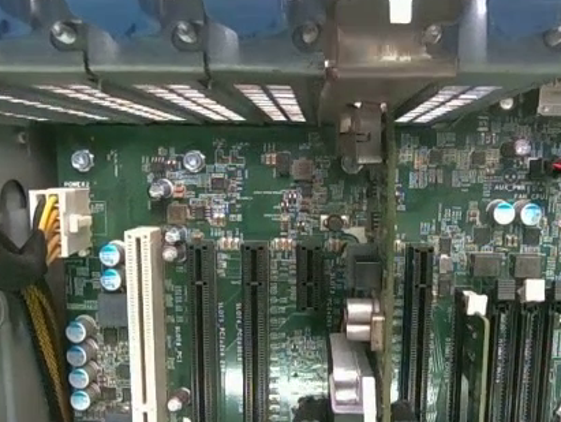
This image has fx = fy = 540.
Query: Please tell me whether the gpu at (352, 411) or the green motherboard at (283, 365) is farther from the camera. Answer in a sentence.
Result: It would be the green motherboard.
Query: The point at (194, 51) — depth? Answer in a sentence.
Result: The camera is 93 mm from the point at (194, 51).
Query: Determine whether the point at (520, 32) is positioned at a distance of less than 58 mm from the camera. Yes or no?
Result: No.
